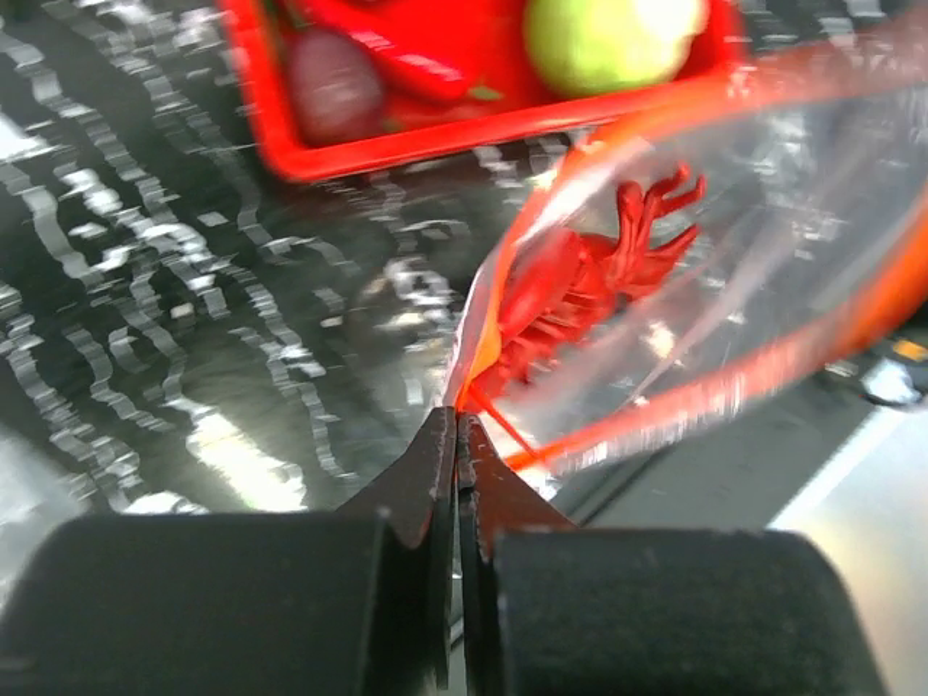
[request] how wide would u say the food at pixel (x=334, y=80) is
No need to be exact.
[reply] 5 centimetres
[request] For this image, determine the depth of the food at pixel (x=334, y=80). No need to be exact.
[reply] 29 centimetres
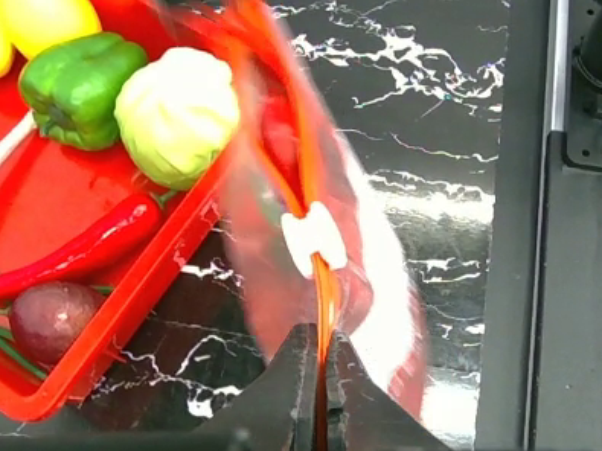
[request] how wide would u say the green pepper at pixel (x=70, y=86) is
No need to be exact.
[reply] 7 centimetres
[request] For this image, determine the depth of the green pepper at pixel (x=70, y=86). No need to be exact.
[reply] 42 centimetres
